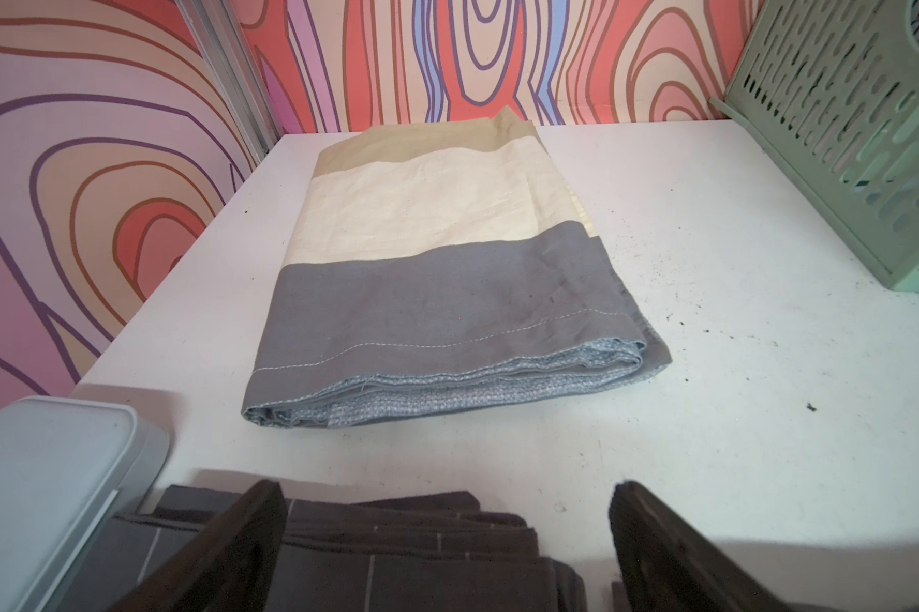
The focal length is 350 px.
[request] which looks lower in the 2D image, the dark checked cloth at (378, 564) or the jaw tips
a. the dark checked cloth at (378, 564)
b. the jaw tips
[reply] a.
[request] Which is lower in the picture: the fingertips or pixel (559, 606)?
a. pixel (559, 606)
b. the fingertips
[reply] a.
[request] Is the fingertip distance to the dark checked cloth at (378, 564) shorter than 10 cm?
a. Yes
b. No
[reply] a.
